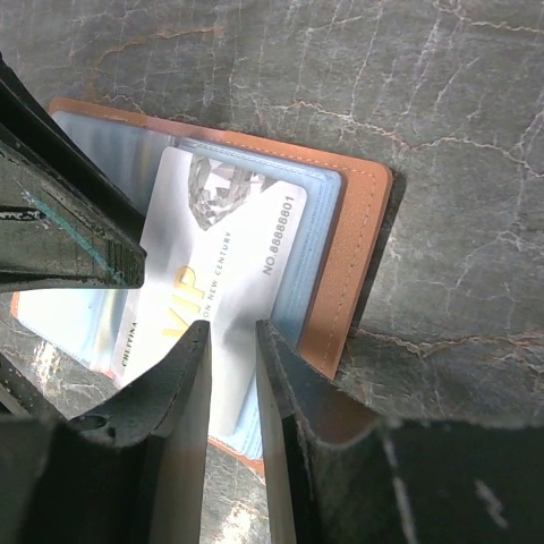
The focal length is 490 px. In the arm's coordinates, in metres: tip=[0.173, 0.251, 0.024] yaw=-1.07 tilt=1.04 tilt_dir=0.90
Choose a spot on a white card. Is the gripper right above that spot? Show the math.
White card: pixel (224, 248)
Spot straight below the gripper: (245, 328)
Offset right in the image ≈ -0.007 m
Offset up in the image ≈ 0.025 m
Image right, in the arm's axes = (cos(yaw), sin(yaw)) = (cos(-1.07), sin(-1.07)) = (0.480, -0.877)
Image up, in the arm's axes = (-sin(yaw), cos(yaw)) = (0.877, 0.480)
Move = offset right · image right + offset up · image up = -0.007 · (0.480, -0.877) + 0.025 · (0.877, 0.480) = (0.019, 0.018) m
Target = tip + move = (0.173, 0.251) + (0.019, 0.018) = (0.192, 0.269) m
Distance to move = √(0.019² + 0.018²) = 0.026 m
Lined up (within 0.02 m)? 0.026 ≥ 0.02, so no
